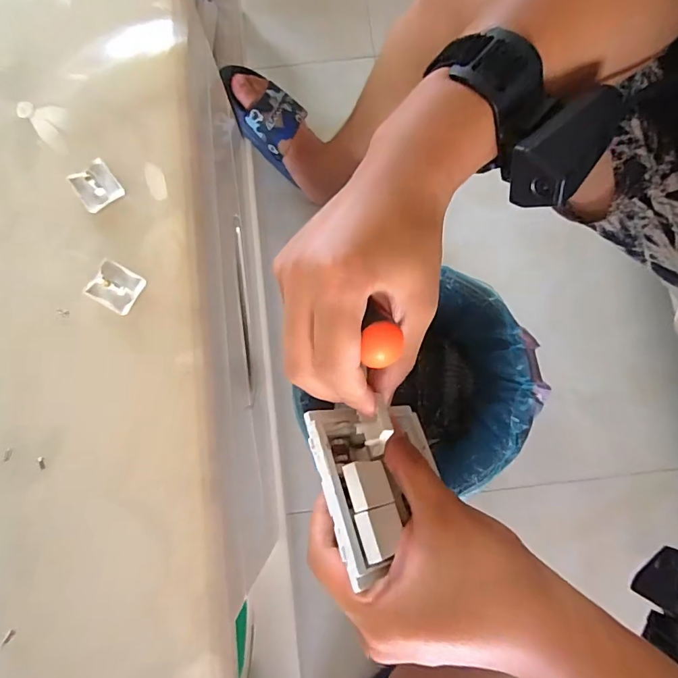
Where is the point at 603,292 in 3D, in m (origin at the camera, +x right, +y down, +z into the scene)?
(0.482, -0.086, 0.815)

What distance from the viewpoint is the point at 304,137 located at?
26.69 inches

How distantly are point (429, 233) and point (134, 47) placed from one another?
0.300 m

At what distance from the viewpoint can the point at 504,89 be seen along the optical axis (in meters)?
0.219

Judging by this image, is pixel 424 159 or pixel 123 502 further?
pixel 123 502

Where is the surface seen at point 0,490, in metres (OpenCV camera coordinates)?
(-0.220, 0.098, 0.291)

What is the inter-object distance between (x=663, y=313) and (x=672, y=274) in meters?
0.452

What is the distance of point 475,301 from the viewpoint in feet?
1.624

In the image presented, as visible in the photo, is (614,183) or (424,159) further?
(614,183)

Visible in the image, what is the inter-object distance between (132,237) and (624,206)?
15.54 inches

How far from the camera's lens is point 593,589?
0.650m

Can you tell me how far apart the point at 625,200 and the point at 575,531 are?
1.740ft

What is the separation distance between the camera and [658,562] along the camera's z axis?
225 mm

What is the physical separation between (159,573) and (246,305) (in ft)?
1.096

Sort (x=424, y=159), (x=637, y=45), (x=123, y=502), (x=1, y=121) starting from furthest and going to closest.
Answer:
(x=1, y=121) → (x=123, y=502) → (x=637, y=45) → (x=424, y=159)

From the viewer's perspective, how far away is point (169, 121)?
1.103 feet

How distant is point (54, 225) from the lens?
1.040 feet

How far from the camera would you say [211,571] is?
0.946 ft

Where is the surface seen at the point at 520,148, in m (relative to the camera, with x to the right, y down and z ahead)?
(0.088, -0.092, 0.217)

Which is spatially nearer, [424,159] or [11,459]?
[424,159]

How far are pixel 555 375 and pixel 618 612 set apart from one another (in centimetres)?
35.9

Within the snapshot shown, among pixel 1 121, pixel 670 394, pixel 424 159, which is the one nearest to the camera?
pixel 424 159

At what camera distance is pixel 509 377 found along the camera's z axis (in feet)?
1.587
